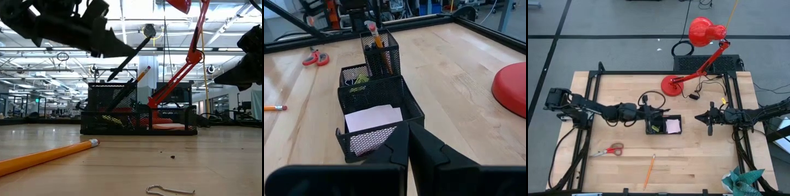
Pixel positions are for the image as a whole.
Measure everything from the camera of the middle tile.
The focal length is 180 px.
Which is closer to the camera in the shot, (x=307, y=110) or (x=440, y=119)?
(x=440, y=119)

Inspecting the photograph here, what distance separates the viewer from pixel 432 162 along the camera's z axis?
6.0cm

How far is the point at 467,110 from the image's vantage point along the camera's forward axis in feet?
0.912

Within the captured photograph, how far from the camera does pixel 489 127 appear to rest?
0.246 meters

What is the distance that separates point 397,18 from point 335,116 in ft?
6.351

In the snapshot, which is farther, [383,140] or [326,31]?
[326,31]

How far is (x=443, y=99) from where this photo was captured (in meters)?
0.304

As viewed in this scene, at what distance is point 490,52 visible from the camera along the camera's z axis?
431 millimetres

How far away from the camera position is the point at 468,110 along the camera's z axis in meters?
0.278

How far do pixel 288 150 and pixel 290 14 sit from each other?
1.653 ft

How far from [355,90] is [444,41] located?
1.177ft

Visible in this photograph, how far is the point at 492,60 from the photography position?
401 millimetres

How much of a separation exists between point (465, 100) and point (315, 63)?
397mm

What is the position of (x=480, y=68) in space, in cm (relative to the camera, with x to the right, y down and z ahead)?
(17.8, -6.1, 37.5)

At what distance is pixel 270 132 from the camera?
27.5cm

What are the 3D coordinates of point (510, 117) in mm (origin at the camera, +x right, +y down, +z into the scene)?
(166, 28, 259)

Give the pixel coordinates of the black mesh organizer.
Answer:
(373, 103)

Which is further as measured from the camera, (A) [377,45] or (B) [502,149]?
(A) [377,45]
